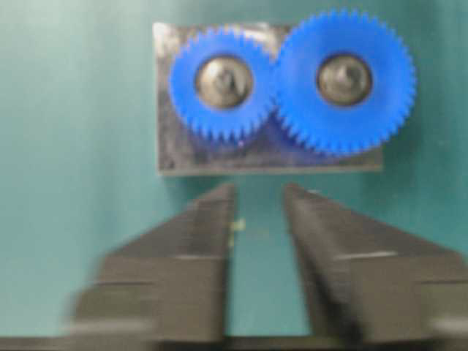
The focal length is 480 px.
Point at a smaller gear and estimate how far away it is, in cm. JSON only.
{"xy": [221, 77], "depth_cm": 27.1}
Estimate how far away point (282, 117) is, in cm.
28.4
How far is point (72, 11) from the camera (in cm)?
34.2
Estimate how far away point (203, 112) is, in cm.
27.3
